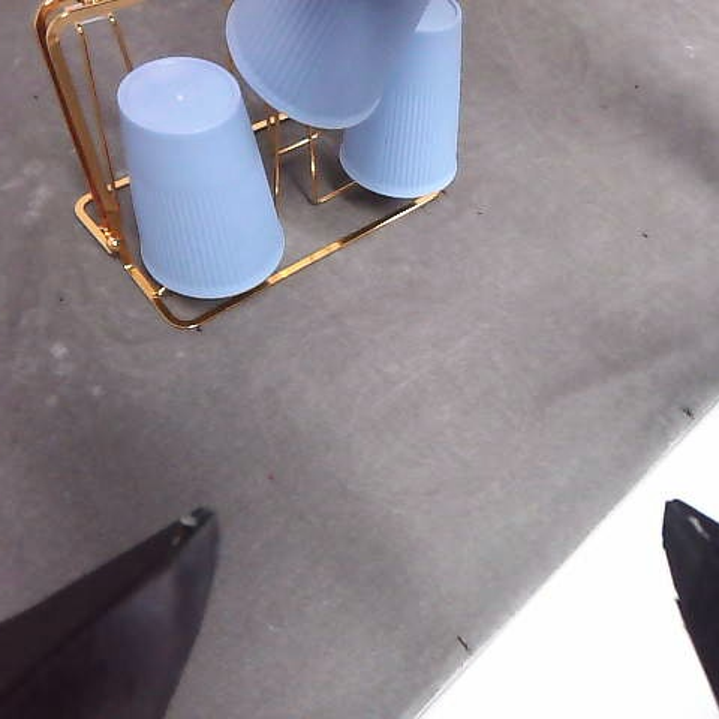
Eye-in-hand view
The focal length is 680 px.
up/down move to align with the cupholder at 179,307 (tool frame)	Down by 0.05 m.
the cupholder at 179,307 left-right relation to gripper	Left.
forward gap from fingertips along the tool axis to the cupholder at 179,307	0.32 m.
